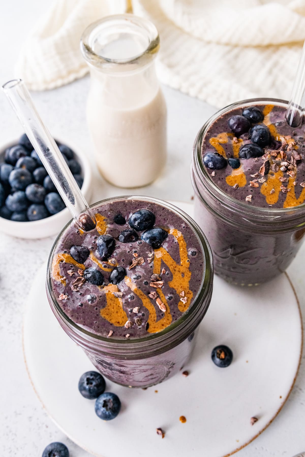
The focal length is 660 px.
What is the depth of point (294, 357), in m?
0.41
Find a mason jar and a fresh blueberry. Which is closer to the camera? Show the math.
Mason jar: pixel (150, 346), depth: about 32.9 cm
Fresh blueberry: pixel (91, 385), depth: about 39.7 cm
Compare the depths: 32.9 < 39.7
Answer: mason jar
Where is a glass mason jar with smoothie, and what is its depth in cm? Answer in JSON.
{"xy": [132, 288], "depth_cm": 33.6}
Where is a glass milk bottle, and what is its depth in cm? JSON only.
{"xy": [125, 99], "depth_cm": 44.8}
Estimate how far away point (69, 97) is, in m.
0.57
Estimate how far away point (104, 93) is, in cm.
44.9
